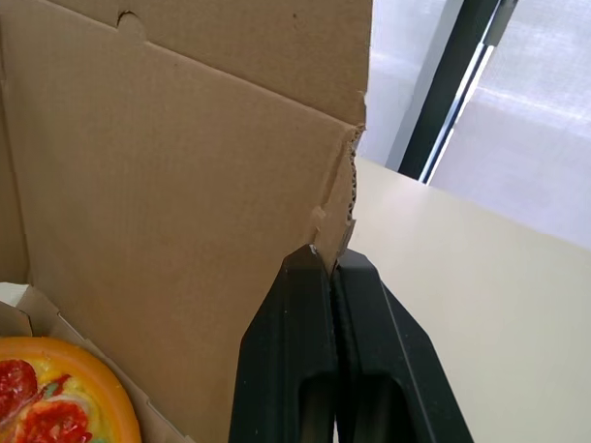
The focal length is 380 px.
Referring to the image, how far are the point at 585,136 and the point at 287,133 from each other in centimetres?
72.5

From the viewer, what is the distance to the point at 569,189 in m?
0.674

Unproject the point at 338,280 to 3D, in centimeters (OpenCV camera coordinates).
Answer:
(0.9, 1.2, 7.7)

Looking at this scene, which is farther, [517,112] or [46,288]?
[517,112]

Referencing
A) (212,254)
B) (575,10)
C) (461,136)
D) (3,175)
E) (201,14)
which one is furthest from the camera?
(461,136)

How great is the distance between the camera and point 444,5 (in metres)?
0.621

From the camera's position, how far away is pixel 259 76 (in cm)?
9.9

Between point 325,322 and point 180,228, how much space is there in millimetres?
88

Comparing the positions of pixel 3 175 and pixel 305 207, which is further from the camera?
pixel 3 175

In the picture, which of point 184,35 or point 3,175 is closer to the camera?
point 184,35

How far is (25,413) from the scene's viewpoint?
18.5 cm

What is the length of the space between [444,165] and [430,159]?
47 millimetres

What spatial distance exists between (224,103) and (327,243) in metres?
0.052

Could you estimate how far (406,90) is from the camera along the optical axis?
71.9cm

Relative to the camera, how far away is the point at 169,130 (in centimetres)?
12.6

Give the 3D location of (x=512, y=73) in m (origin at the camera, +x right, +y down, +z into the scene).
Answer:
(0.368, -0.253, 0.643)

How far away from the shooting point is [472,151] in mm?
727

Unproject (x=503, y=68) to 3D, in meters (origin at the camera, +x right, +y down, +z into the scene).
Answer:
(0.355, -0.262, 0.647)

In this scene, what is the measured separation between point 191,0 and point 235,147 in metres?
0.042

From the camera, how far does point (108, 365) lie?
0.226 meters

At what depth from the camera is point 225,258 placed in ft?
0.426

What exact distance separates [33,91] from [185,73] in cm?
10.0

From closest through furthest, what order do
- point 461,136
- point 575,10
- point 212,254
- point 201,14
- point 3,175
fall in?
point 201,14 → point 212,254 → point 3,175 → point 575,10 → point 461,136
